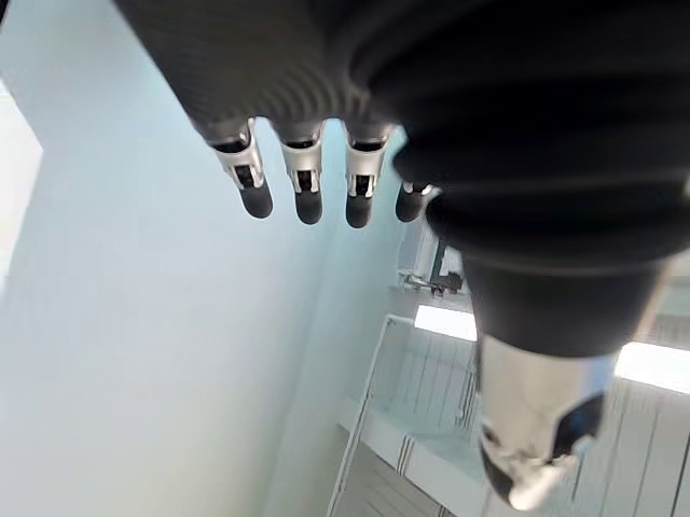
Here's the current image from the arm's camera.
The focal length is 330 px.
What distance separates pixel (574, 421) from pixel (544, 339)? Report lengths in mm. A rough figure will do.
25 mm
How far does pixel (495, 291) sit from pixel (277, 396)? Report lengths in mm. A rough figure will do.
2047 mm
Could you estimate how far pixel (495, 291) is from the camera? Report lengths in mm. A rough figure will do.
61 mm
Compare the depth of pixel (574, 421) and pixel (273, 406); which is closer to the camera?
Pixel (574, 421)
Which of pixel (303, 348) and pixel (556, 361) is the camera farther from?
Pixel (303, 348)
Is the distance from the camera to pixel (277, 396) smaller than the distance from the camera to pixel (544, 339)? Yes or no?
No
